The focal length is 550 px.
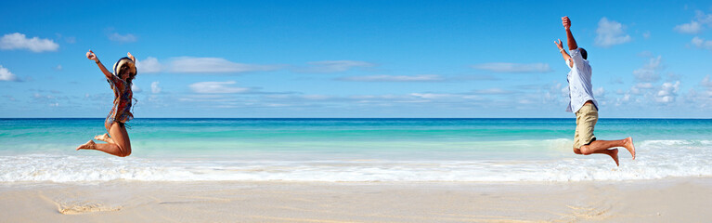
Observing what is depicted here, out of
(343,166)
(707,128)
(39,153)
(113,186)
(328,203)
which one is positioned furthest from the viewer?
(707,128)

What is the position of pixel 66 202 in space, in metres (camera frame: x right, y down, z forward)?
(-3.74, 1.17, 7.11)

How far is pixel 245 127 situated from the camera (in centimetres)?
4594

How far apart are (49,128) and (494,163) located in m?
33.7

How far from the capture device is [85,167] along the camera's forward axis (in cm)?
1072

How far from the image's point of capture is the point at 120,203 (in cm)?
703

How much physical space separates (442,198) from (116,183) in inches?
206

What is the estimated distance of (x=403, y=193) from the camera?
7602 millimetres

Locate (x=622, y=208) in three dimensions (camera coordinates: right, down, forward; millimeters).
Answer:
(3164, 1152, 6531)

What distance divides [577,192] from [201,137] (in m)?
22.1

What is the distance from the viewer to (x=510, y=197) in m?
7.28

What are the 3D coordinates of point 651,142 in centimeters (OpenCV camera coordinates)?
(1101, 116, 2052)

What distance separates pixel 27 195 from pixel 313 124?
50.5m

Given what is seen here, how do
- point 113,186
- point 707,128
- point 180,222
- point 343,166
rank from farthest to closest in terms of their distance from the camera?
point 707,128 > point 343,166 > point 113,186 > point 180,222

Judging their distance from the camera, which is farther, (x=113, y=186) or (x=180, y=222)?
(x=113, y=186)

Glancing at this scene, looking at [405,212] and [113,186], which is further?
[113,186]

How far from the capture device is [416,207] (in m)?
6.55

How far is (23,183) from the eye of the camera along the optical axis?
28.8ft

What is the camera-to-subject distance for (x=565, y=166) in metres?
11.1

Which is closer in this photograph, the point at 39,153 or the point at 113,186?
the point at 113,186

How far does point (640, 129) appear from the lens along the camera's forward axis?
3884 cm

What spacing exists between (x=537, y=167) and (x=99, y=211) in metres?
8.10

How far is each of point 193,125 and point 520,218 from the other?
151 feet
